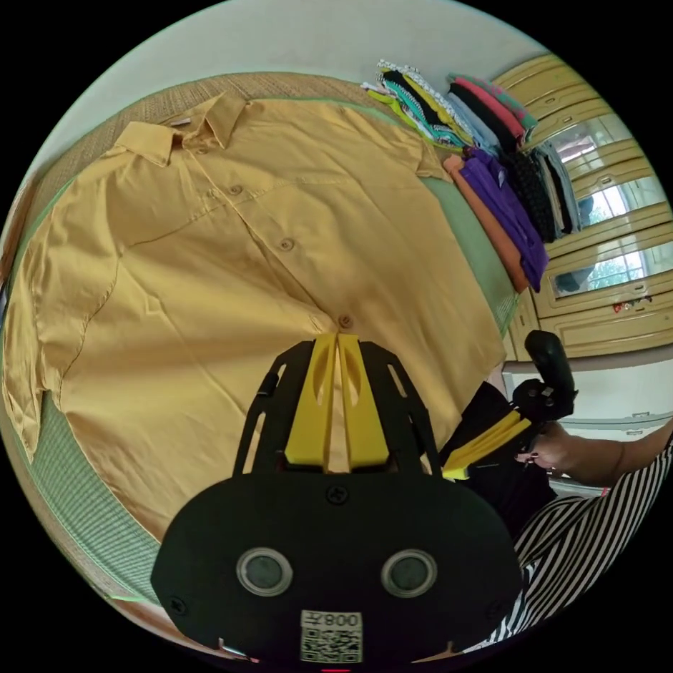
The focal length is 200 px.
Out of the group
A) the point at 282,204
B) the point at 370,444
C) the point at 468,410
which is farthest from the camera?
the point at 468,410

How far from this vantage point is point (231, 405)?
153mm

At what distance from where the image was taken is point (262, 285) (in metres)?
0.177

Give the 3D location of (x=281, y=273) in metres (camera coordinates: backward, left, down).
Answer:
(-0.185, 0.053, -0.061)

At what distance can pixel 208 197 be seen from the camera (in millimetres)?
162

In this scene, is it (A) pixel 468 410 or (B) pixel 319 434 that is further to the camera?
(A) pixel 468 410

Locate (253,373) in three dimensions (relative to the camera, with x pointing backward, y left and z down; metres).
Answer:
(-0.164, 0.072, 0.032)

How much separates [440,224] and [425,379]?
10.14 inches

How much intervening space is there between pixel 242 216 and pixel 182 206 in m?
0.073

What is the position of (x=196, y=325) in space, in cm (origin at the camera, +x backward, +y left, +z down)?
(-14.9, 12.0, -1.0)

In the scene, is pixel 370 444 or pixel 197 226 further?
pixel 197 226

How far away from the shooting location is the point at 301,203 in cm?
20.1

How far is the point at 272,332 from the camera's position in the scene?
174 millimetres

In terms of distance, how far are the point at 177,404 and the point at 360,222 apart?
10.88 inches

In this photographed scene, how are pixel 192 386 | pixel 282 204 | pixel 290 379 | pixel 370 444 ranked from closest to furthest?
pixel 370 444, pixel 290 379, pixel 192 386, pixel 282 204

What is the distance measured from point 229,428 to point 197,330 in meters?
0.090

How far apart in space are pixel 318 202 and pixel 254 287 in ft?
0.431

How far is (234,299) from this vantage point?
16.5 cm

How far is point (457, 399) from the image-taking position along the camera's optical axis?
0.789ft

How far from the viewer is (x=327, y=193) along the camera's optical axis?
21.8 centimetres

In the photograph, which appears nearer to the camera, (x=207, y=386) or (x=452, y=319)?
(x=207, y=386)

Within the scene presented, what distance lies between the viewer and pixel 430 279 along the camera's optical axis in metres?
0.256

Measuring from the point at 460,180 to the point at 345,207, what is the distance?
1.295ft
